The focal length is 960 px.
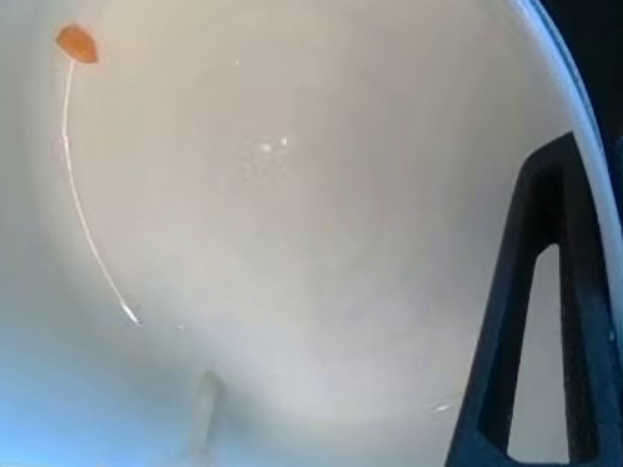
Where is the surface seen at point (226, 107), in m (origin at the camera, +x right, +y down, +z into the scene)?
(-0.014, -0.021, 0.166)

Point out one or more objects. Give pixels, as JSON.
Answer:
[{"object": "dish", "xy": [169, 153]}]

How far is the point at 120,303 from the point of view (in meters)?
0.186

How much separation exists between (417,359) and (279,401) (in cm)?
2.8

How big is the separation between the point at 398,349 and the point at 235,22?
60mm

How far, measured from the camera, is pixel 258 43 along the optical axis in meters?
0.160

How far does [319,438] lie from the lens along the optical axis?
174mm

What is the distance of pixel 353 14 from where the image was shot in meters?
0.150

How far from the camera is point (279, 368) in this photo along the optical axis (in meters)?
0.176

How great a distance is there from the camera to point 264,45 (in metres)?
0.159

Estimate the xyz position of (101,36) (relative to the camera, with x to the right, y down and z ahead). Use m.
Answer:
(-0.034, -0.034, 0.172)

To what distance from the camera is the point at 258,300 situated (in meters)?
0.174

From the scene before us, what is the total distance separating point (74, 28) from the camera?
0.171m
